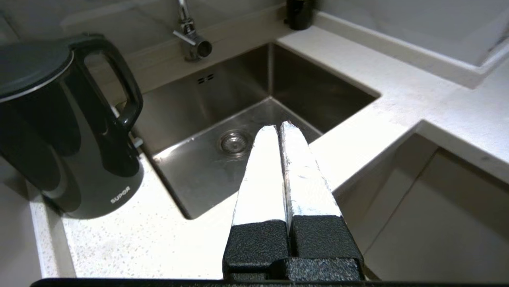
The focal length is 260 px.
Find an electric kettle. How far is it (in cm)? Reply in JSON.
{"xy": [59, 127], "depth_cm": 29.2}
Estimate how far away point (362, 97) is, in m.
0.633
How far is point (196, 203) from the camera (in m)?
0.659
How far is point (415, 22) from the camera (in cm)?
62.1
